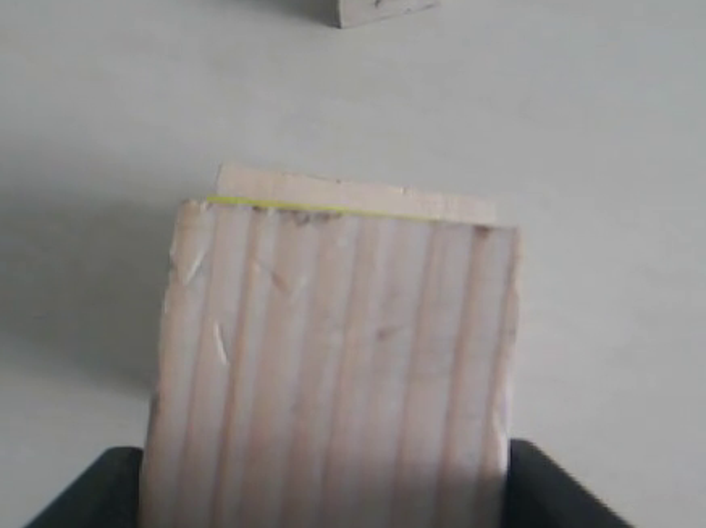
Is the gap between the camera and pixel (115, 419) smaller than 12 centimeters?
No
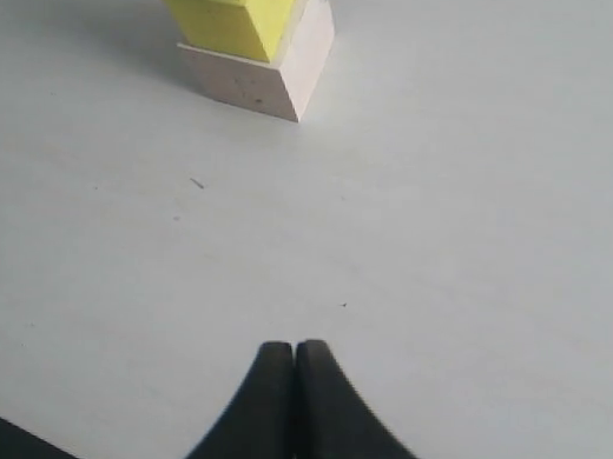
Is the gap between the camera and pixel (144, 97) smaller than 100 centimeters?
Yes
